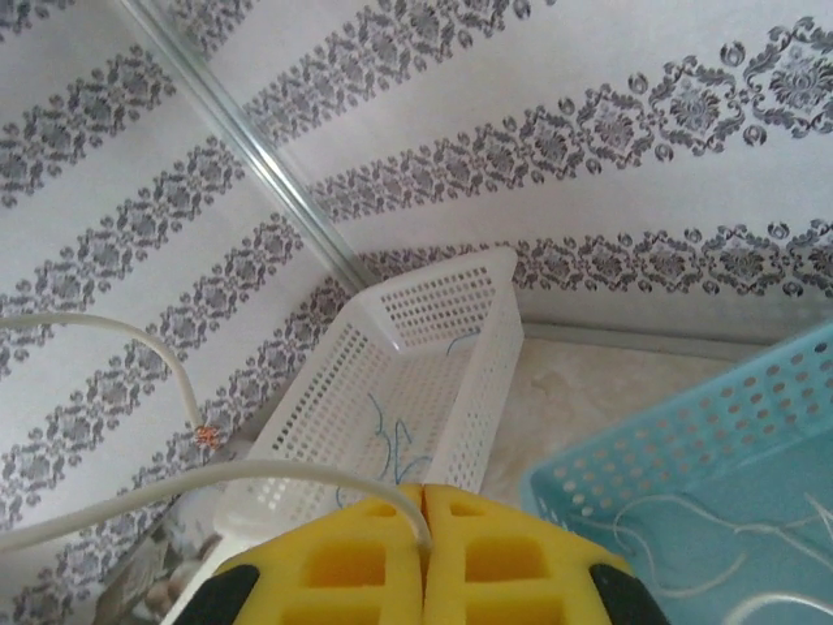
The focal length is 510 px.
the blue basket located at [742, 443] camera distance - 0.347 m.
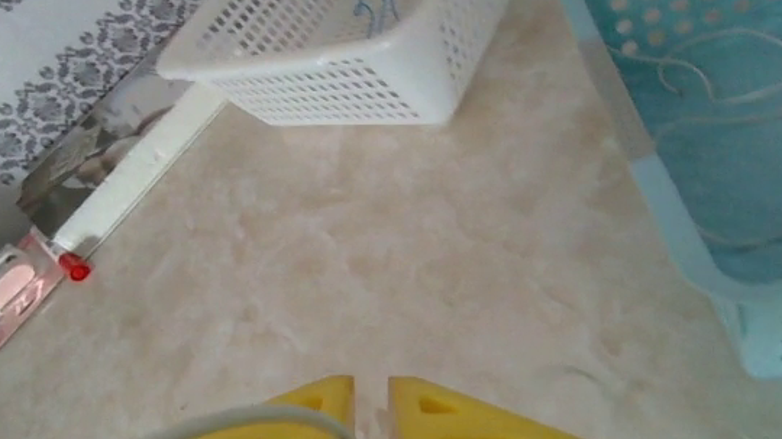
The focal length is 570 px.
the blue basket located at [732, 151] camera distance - 0.281 m.
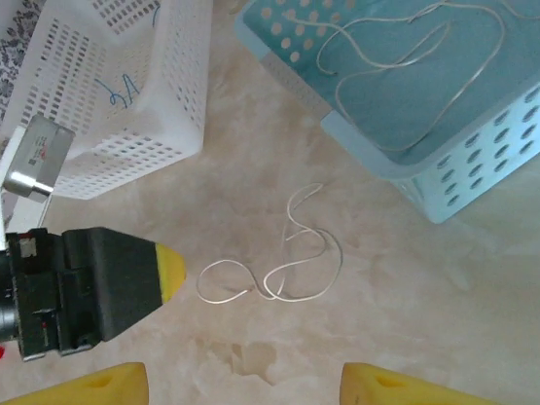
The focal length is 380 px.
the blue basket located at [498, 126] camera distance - 0.173 m.
